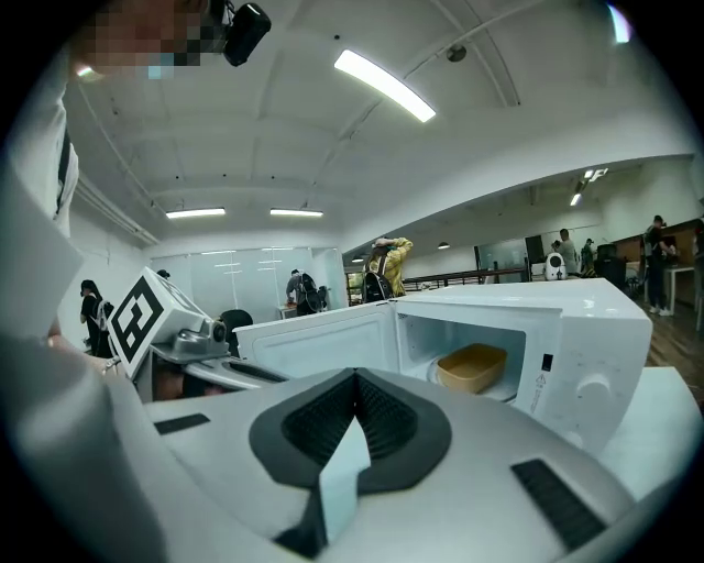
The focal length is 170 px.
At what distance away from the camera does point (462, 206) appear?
2395mm

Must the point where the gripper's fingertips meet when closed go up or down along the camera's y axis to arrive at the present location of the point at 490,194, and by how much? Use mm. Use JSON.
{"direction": "up", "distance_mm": 1368}

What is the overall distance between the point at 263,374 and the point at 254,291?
4473 millimetres

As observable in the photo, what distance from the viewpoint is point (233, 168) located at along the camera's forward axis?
2542 mm

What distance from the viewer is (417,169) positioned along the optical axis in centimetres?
273.5

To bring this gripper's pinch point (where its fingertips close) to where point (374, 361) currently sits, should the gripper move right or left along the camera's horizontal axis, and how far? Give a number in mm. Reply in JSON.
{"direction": "right", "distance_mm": 57}

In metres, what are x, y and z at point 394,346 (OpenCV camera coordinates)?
(0.102, 0.164, 0.400)

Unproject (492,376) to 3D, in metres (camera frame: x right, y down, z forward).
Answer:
(0.290, 0.199, 0.261)

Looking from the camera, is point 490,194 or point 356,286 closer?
point 490,194

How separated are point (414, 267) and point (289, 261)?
4.313 m

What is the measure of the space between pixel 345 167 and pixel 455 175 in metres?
2.297

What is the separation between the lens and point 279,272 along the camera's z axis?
13.974ft

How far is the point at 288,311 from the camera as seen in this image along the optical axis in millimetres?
3813

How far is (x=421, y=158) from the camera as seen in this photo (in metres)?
2.577

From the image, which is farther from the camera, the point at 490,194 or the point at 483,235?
the point at 483,235

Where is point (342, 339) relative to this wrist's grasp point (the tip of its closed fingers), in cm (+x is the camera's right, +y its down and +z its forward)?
(-1.8, 7.2, 24.8)

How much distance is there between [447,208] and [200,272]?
5.494 m

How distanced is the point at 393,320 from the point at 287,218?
4907mm

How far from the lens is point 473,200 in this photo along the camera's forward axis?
2.151 meters

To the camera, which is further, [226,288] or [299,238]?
[299,238]

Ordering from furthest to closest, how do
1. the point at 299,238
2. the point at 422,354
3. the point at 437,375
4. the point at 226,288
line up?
the point at 299,238 > the point at 226,288 > the point at 422,354 > the point at 437,375

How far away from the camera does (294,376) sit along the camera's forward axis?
30.6 cm

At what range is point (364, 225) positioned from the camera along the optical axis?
4.335 metres

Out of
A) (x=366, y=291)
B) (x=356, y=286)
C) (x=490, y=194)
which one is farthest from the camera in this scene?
(x=356, y=286)

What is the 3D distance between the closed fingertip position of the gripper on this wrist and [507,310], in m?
0.211

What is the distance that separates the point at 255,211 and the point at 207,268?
6.448ft

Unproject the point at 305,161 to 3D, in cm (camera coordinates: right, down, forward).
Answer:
(-101.0, -250.9, 290.8)
